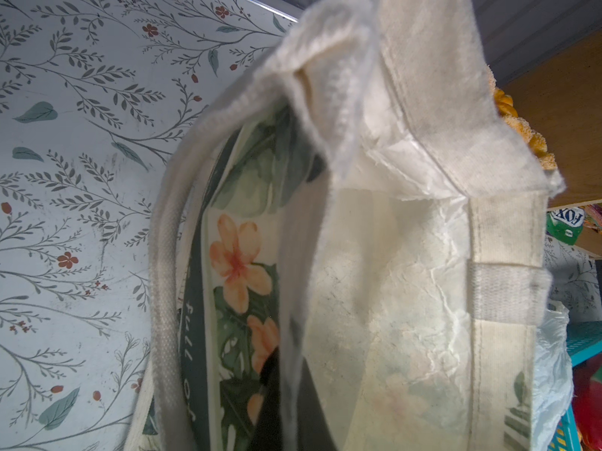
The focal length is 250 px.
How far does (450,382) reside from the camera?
174 millimetres

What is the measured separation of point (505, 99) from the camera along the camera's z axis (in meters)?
0.469

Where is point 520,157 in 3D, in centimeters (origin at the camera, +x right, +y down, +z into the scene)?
(10.6, -3.1, 12.9)

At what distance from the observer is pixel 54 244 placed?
220mm

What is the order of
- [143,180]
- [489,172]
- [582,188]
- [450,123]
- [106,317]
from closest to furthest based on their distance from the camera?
1. [450,123]
2. [489,172]
3. [106,317]
4. [143,180]
5. [582,188]

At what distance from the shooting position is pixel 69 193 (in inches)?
9.04

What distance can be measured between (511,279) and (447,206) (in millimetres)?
58

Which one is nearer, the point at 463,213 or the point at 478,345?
the point at 463,213

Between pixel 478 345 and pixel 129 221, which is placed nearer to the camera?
pixel 478 345

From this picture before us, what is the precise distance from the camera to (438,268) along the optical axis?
16.5 cm

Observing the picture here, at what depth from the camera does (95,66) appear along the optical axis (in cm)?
25.3

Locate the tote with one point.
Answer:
(396, 273)

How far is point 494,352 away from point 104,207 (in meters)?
0.338

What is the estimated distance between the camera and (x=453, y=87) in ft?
0.329

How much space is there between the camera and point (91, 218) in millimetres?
234

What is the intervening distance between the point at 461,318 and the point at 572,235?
51.0 centimetres

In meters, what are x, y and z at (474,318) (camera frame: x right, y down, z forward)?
(0.110, 0.056, 0.168)

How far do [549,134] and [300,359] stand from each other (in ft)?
1.878
